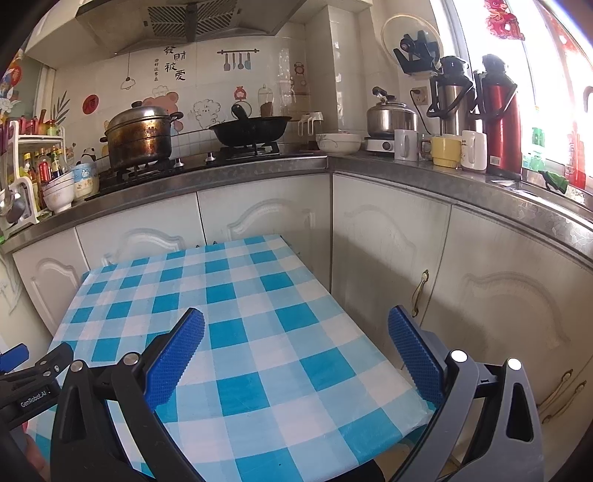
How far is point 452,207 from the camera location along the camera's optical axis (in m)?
0.34

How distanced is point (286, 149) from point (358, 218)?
2.125 feet

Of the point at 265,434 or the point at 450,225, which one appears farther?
the point at 450,225

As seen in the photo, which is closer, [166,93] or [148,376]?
[148,376]

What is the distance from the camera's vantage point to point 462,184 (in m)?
0.30

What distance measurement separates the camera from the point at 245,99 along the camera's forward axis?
945 mm

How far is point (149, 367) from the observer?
0.06 meters

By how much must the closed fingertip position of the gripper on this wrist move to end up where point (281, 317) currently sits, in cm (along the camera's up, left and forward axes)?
(-7.8, 2.8, 22.5)

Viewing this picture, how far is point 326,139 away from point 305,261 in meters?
0.43

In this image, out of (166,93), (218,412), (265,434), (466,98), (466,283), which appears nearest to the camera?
(265,434)

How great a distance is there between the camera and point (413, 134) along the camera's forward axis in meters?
0.56

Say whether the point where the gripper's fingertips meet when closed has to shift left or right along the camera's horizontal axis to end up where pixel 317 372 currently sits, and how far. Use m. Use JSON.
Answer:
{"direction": "right", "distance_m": 0.023}

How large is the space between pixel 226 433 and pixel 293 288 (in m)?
0.29

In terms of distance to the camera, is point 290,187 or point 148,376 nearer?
point 148,376

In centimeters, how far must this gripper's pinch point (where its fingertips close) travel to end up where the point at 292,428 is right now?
16.7

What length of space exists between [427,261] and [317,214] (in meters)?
0.40

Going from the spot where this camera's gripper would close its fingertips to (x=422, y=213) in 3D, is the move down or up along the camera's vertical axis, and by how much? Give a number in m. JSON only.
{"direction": "up", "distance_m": 0.102}

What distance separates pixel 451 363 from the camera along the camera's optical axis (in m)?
0.06

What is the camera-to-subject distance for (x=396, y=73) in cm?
79.7

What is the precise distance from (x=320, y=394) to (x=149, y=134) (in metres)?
0.82

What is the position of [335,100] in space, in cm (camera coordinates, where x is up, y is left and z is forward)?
(66.0, -16.8, 88.1)

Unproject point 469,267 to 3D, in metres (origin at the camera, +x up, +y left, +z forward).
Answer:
(-0.041, -0.311, 0.329)

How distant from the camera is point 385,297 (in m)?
0.58

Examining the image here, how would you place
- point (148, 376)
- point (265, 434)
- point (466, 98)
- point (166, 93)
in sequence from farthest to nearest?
point (166, 93)
point (466, 98)
point (265, 434)
point (148, 376)

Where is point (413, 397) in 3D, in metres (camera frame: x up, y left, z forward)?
(-0.181, -0.137, 0.202)

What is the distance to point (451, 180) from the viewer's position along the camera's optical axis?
0.32 metres

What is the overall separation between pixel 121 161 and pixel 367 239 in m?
0.82
